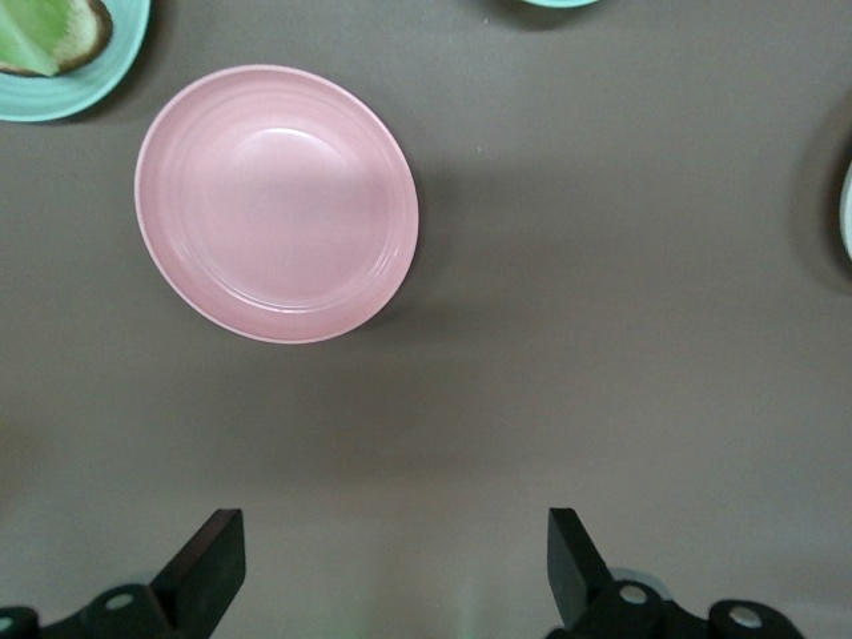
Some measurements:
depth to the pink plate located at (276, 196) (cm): 38
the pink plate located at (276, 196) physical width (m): 0.20
